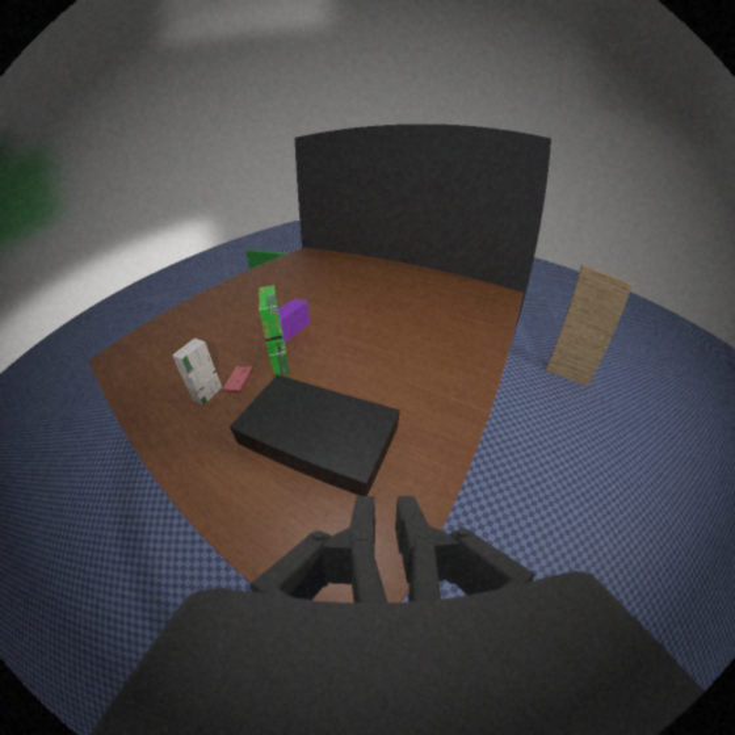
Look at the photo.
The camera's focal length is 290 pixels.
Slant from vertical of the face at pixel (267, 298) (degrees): 90
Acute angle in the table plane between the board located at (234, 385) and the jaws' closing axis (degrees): 87
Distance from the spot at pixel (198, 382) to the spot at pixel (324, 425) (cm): 26.4
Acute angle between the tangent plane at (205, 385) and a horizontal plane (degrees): 90
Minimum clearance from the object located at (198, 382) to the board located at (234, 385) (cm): 1.1
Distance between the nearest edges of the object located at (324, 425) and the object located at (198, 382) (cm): 12.6
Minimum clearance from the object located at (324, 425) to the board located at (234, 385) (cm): 7.5
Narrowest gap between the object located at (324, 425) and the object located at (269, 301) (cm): 5.0
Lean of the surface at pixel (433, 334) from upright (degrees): 90
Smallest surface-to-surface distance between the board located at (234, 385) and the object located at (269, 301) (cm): 4.5
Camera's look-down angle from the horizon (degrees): 38
